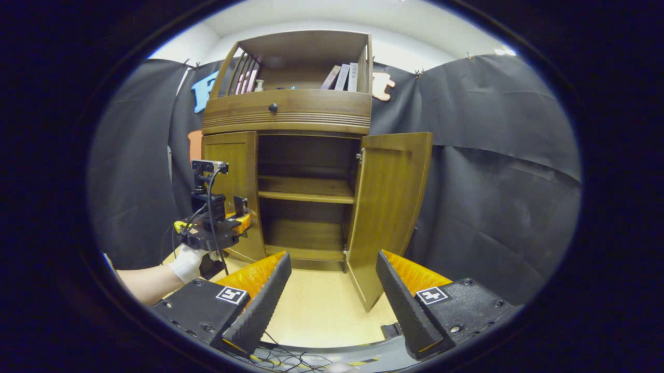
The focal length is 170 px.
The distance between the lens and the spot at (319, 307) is 43.2 centimeters.
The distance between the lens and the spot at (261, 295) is 7.4 centimeters.
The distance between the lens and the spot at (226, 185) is 46.8 centimeters.
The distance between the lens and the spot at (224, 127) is 40.5 centimeters.
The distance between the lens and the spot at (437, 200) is 87.7 centimeters.
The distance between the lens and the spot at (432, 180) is 94.1 centimeters.
